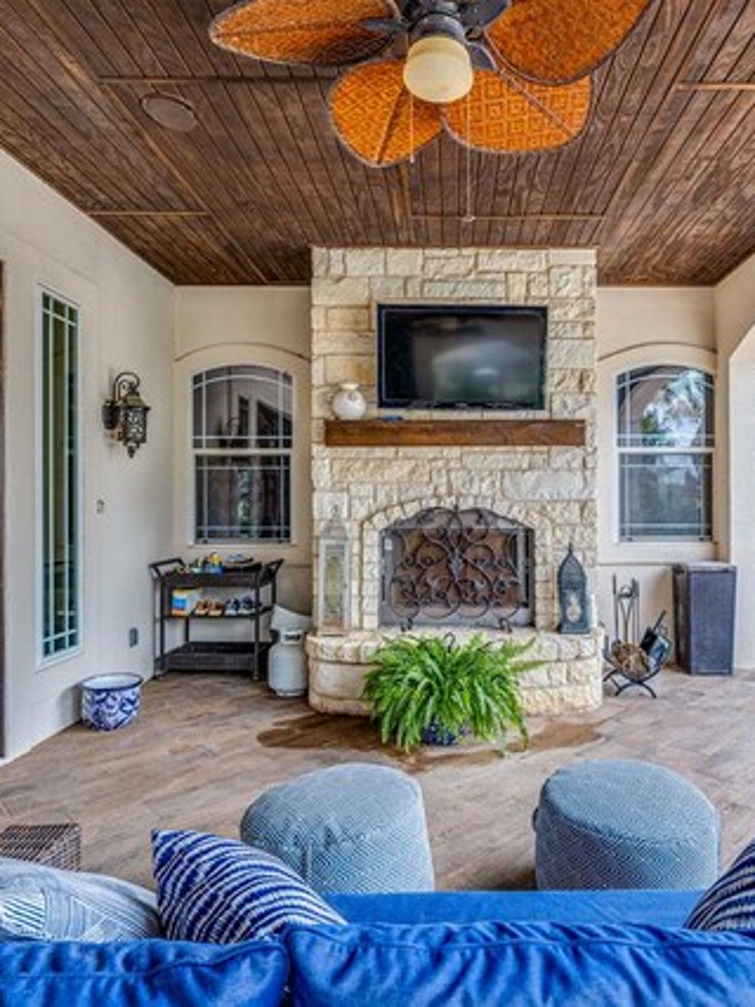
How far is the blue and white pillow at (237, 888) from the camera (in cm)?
104.2
